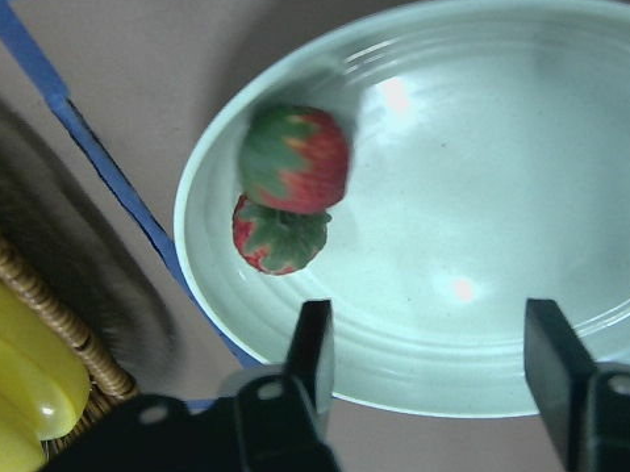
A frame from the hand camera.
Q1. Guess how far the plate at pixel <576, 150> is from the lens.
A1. 186 mm

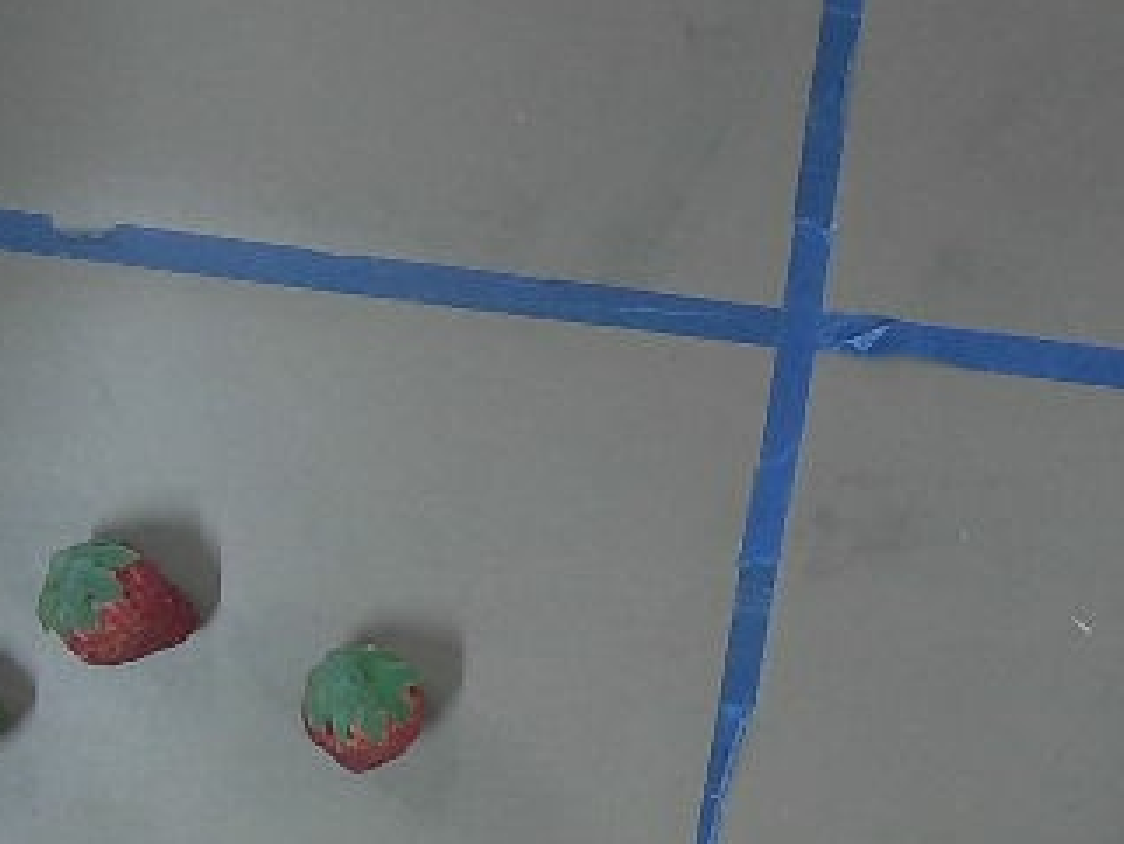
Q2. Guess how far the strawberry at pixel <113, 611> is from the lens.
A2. 398 mm

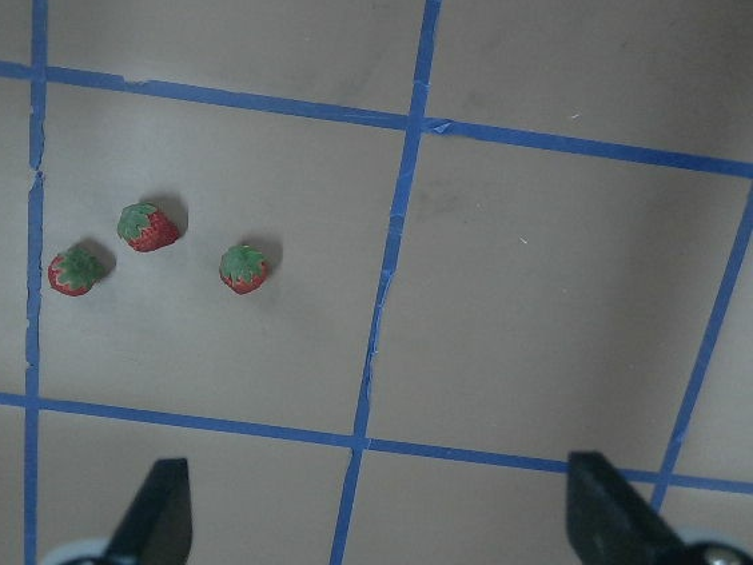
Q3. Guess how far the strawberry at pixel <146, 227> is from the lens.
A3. 389 mm

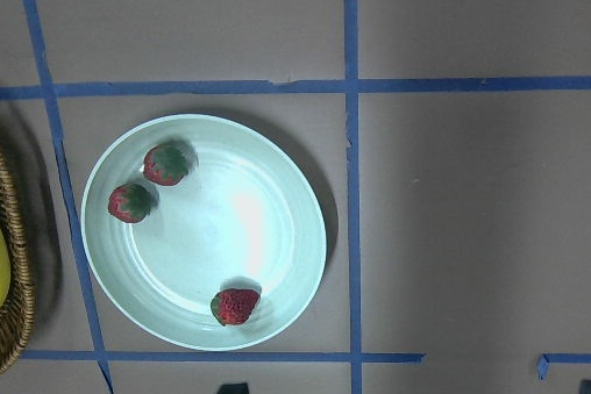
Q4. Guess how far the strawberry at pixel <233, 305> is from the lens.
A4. 448 mm

